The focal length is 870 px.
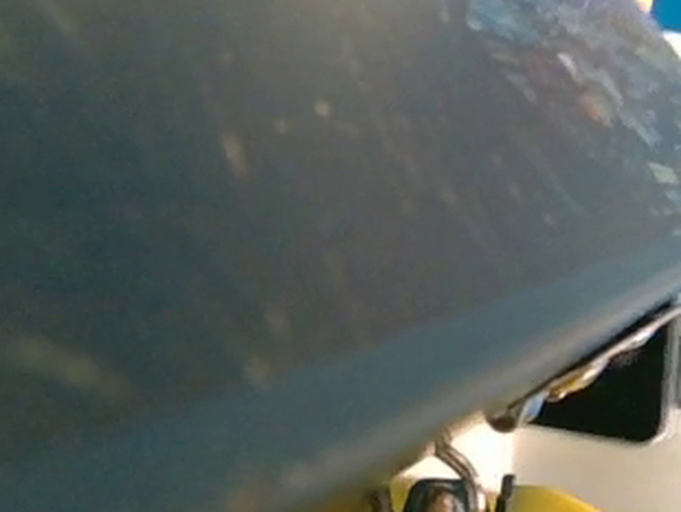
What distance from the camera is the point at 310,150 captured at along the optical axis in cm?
6.6

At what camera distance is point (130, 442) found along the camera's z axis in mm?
46

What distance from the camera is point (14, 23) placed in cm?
5.3

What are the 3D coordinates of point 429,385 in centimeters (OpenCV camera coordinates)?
(0.7, 0.9, 6.3)

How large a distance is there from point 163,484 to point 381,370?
0.02m

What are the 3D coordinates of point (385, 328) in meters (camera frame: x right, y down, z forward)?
(0.003, 0.005, 0.062)

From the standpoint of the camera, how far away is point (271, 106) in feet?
0.21

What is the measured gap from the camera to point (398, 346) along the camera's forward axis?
0.06 metres

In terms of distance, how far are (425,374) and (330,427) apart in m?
0.01

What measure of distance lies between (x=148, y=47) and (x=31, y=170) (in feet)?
0.05

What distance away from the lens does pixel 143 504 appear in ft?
0.15

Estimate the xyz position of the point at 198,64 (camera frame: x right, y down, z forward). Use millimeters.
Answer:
(-10, -14, 62)

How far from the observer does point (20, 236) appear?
0.154ft

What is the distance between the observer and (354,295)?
62 millimetres

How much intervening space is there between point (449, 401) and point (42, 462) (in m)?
0.03

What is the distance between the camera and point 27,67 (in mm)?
52
